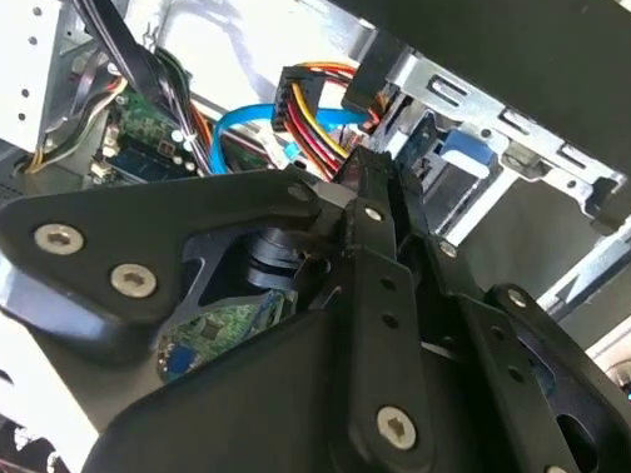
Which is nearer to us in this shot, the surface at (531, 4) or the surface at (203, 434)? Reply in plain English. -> The surface at (203, 434) is the nearer one.
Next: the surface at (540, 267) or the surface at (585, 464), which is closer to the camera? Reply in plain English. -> The surface at (585, 464).
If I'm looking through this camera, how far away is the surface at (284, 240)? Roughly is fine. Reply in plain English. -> Roughly 11 cm.
